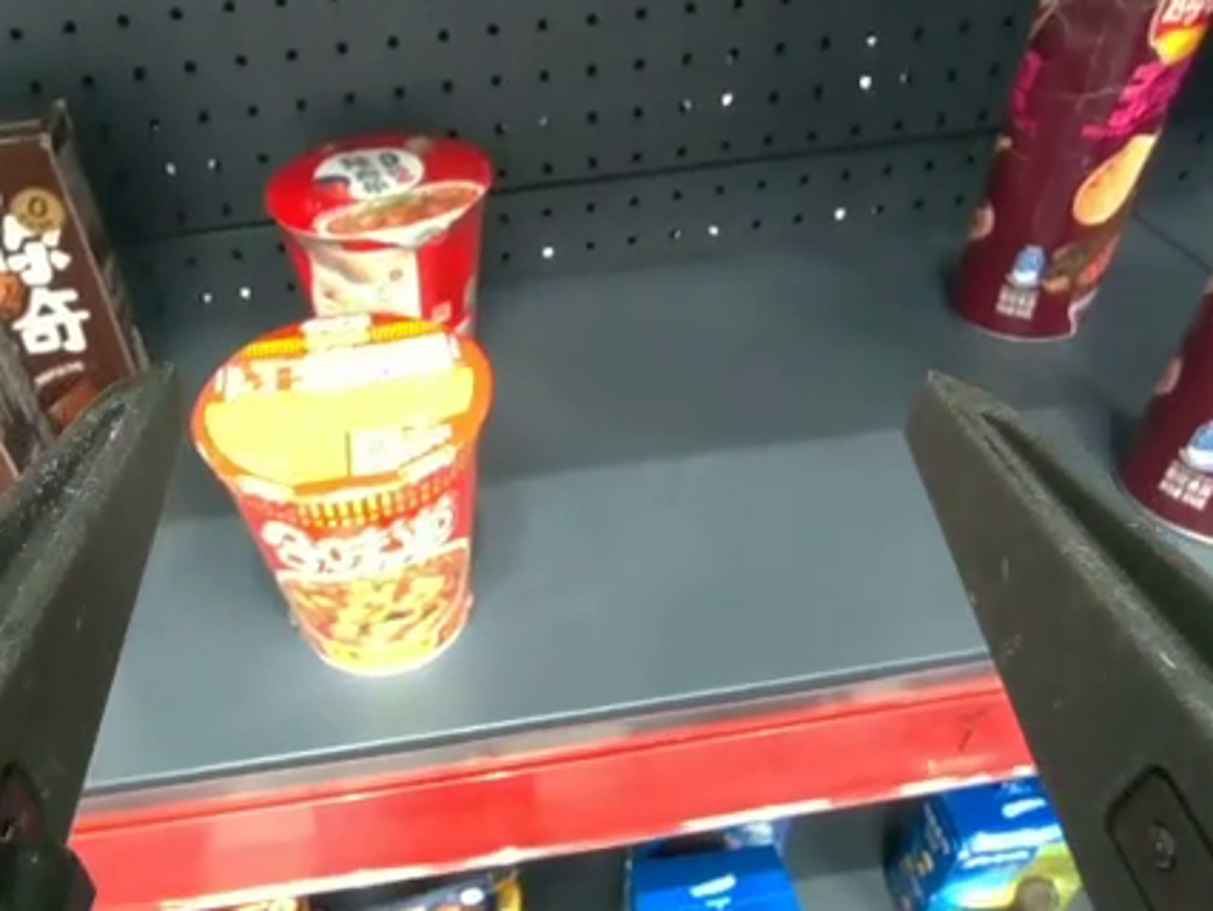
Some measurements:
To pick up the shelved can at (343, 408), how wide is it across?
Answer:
I'd estimate 8.0 cm.
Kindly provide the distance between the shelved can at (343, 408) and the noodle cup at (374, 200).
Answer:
Roughly 14.1 cm.
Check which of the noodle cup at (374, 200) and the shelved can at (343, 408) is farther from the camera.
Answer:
The noodle cup is the farther one.
